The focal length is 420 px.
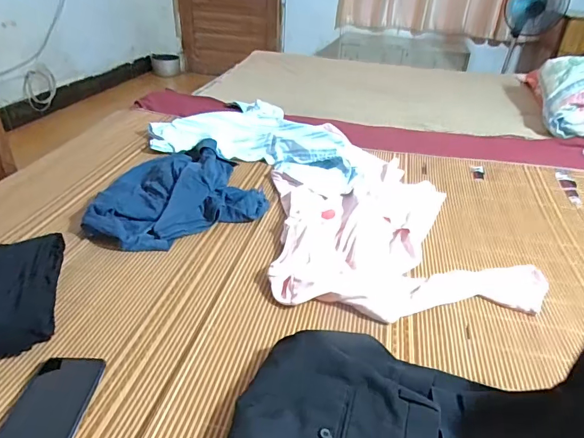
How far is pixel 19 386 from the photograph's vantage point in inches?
19.80

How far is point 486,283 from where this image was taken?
71.7 cm

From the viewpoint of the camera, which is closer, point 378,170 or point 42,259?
point 42,259

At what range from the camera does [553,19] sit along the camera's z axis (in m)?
2.172

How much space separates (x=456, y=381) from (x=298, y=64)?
5.818 ft

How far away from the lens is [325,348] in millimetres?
531

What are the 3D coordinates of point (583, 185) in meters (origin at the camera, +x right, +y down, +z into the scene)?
(0.753, -0.088, 1.064)

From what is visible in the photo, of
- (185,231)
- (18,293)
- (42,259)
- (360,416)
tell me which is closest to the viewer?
(360,416)

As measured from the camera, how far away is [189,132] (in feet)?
3.655

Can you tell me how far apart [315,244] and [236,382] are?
1.052 ft

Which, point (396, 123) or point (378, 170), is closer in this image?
point (378, 170)

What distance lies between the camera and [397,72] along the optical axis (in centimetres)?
203.9

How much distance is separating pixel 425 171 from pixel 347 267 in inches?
19.69

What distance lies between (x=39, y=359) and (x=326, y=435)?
367 millimetres

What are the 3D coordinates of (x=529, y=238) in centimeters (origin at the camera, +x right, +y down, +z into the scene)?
(50.6, 4.1, 88.0)

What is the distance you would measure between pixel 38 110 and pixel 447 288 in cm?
219.0

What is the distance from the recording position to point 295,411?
0.469 metres

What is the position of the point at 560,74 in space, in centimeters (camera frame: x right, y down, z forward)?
(95.7, -51.6, 146.9)

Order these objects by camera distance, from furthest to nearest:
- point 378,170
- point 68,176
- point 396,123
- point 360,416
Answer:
1. point 396,123
2. point 378,170
3. point 68,176
4. point 360,416

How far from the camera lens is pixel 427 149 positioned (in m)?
1.241

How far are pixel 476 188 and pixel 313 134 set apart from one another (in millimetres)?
440

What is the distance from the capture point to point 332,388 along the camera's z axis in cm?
49.6
